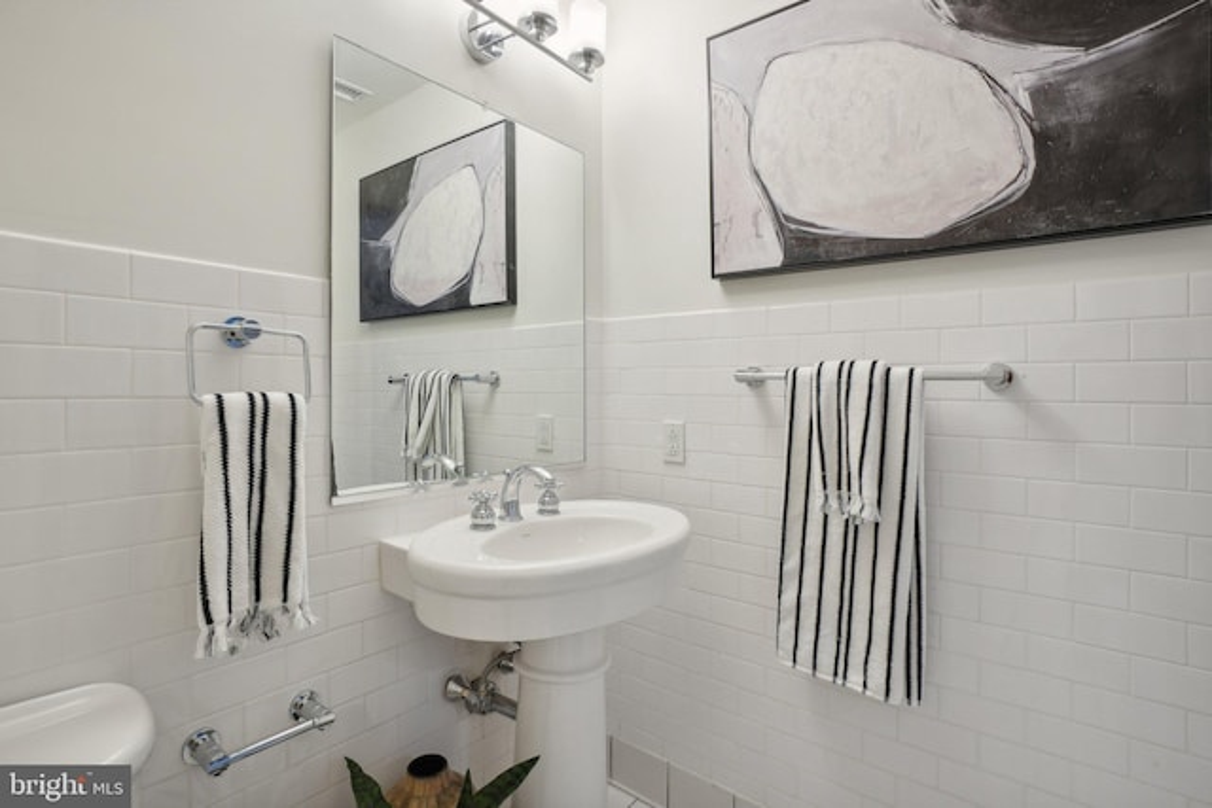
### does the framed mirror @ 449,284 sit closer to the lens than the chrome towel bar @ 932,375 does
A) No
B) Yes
A

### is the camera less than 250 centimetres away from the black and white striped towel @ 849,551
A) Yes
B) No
A

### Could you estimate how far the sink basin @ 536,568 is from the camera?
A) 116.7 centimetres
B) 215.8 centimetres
A

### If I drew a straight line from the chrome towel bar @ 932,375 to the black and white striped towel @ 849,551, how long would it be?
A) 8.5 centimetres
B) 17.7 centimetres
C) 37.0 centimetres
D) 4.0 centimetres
C

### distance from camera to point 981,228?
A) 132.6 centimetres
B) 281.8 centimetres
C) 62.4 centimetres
A

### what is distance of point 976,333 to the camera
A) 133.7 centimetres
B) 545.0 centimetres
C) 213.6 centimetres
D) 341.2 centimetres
A

